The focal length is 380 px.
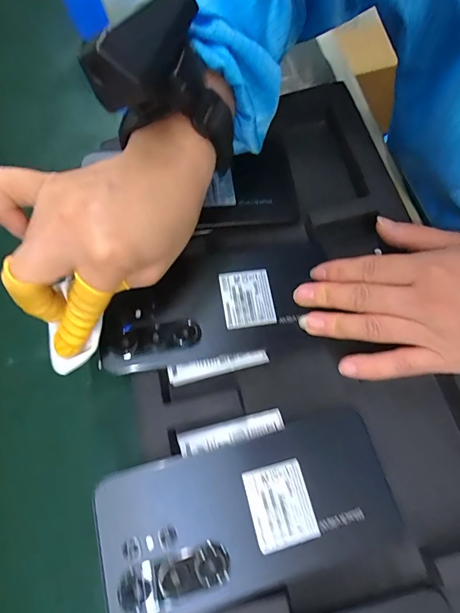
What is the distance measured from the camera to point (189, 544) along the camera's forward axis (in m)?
0.207

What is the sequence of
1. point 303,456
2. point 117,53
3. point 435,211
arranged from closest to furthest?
point 117,53 < point 303,456 < point 435,211

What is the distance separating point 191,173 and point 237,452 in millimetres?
170

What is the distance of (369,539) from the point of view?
0.216 m

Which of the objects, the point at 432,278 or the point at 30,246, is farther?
the point at 432,278

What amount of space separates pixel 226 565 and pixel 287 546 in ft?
0.116

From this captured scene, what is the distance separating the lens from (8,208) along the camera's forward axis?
0.642 ft

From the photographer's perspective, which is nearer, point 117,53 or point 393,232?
point 117,53

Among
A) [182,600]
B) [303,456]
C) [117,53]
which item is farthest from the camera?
[303,456]

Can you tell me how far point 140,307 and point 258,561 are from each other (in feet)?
0.555

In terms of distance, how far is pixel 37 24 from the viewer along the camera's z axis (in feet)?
1.351

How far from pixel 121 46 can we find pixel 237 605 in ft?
0.939

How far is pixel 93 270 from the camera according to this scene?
0.613 ft

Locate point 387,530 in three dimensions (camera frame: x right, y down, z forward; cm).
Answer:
(9.2, 13.1, 21.9)

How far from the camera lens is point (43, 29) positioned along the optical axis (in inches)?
16.26

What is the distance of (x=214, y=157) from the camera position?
228 mm

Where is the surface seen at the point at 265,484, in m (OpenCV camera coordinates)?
(0.021, 0.105, 0.222)

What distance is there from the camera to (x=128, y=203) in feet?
0.625

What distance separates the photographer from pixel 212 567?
0.203 m

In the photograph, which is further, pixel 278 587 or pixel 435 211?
pixel 435 211

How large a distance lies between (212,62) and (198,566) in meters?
0.278

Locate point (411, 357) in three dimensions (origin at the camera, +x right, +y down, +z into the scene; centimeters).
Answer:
(10.8, 3.0, 22.4)

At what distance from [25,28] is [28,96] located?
0.333ft
